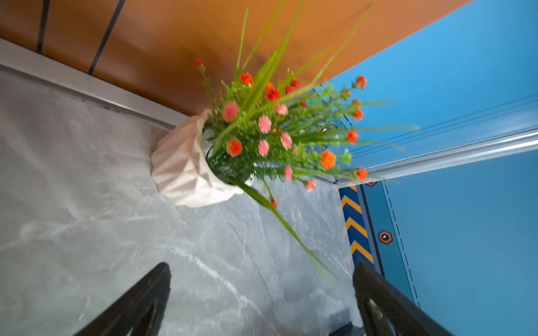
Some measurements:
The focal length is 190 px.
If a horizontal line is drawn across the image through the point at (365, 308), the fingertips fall above it.
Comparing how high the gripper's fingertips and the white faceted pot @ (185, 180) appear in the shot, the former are lower.
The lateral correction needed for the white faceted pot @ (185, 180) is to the left.
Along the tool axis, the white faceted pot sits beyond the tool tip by 9 centimeters.
